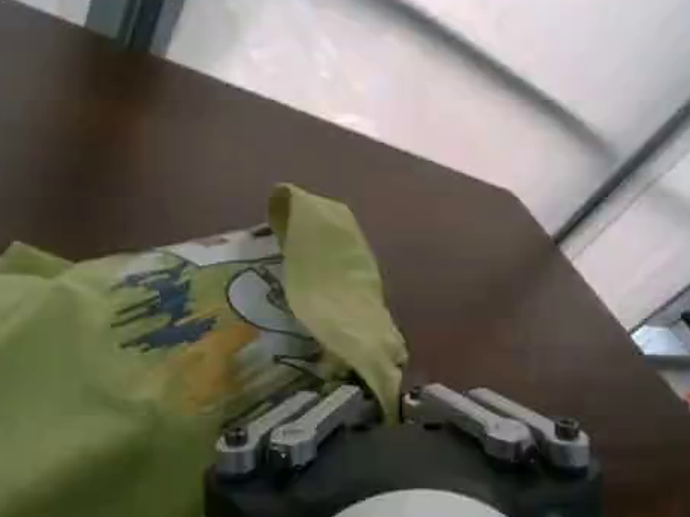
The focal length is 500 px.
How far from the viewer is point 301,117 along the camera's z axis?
1.950ft

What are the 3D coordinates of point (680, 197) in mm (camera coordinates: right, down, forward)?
(825, -149, 1194)

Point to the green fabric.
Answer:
(337, 303)

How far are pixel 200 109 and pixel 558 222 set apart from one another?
3.350 ft

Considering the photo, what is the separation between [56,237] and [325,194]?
252 millimetres

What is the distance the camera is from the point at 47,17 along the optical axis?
46.1cm

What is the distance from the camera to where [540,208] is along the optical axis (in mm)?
1200

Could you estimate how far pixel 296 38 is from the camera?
0.750 m

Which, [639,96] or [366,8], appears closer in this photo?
[366,8]

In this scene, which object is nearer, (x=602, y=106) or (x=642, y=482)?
(x=642, y=482)

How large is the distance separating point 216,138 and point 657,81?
969mm

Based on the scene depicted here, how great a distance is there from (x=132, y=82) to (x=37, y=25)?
0.295ft

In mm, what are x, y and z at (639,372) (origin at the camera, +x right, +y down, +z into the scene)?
(357, 138, 592)

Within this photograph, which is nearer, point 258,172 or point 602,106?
point 258,172

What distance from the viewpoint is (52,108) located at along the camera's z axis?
37.7cm

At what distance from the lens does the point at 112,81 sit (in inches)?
17.49

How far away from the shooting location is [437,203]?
62.6 centimetres

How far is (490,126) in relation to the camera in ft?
3.227
